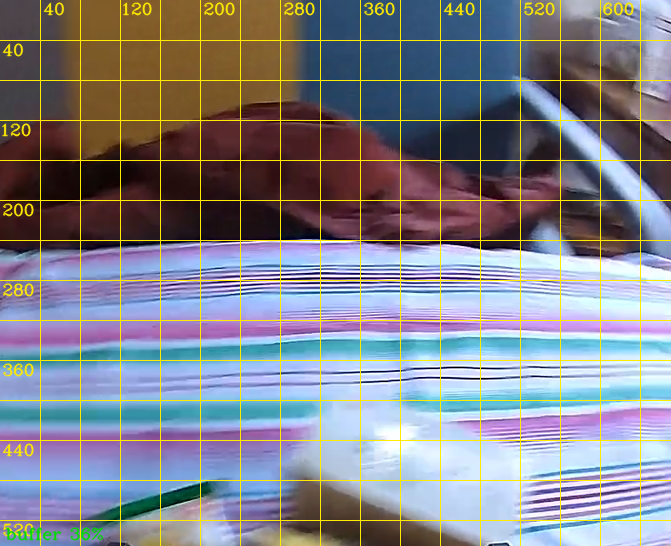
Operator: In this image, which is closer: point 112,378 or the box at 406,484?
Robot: The box at 406,484
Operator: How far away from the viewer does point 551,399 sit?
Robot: ~0.298 m
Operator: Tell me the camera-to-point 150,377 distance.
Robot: ~0.293 m
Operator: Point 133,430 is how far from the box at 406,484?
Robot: ~0.153 m
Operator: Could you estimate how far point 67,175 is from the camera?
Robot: ~0.513 m
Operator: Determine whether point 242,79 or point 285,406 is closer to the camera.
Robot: Point 285,406
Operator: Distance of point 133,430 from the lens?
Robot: ~0.261 m
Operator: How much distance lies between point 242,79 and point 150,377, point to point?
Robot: ~0.651 m
